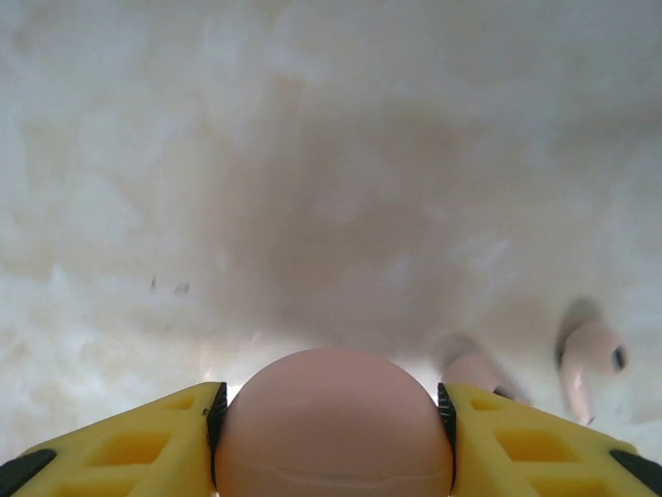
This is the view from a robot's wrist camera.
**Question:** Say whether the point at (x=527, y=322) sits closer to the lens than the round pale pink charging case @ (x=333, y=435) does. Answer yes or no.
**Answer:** No.

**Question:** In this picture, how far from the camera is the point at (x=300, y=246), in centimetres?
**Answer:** 12.8 cm, roughly.

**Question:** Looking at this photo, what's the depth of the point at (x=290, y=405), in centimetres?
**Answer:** Depth: 7.8 cm.

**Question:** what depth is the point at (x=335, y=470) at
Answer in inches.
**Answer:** I'd say 2.9 in.

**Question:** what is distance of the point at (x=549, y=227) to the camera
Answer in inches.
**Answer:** 4.7 in or so.

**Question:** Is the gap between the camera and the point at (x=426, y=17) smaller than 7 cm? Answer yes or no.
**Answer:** No.

